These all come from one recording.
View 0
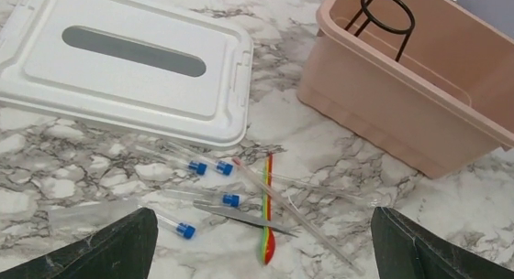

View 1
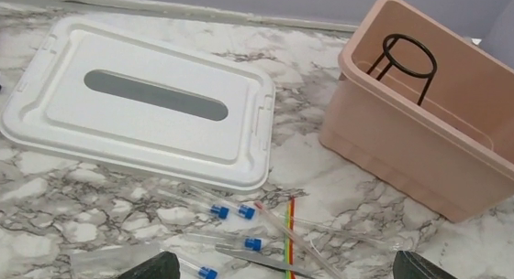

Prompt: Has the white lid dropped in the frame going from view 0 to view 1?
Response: yes

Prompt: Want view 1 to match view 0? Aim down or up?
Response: down

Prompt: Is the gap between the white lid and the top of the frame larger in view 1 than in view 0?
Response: yes

